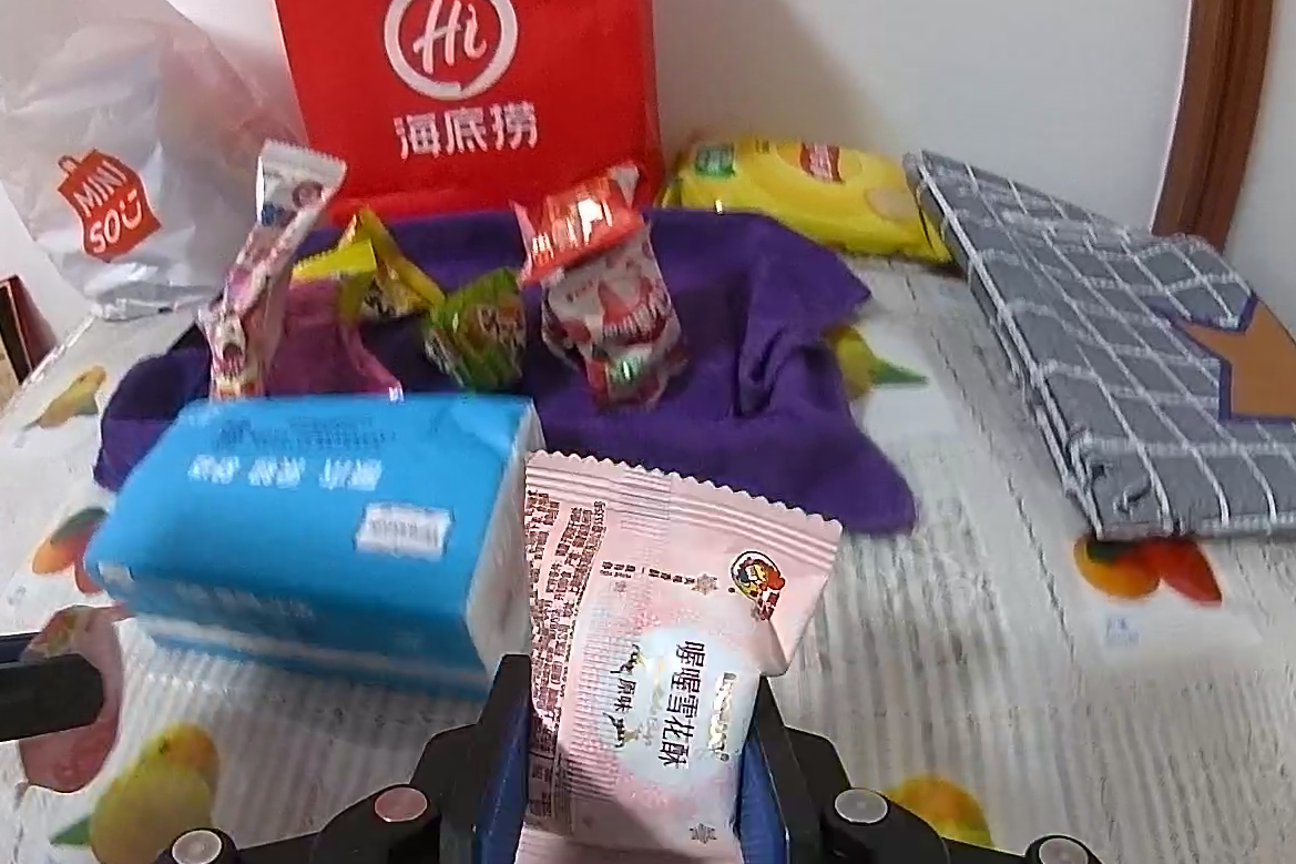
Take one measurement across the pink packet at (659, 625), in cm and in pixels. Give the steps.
Actual span ≈ 6.1 cm
Edges: (616, 847), (688, 479)
Apparent span = √((688 - 616)² + (847 - 479)²) = 375 px
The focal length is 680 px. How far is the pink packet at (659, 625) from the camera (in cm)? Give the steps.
Distance = focal length · actual span / apparent span = 680 · 6.1 / 375 = 11.1 cm
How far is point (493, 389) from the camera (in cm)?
29.6
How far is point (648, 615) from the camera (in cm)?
10.3
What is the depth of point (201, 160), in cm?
34.6
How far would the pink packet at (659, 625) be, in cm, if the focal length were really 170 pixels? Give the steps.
Distance = focal length · actual span / apparent span = 170 · 6.1 / 375 = 2.8 cm
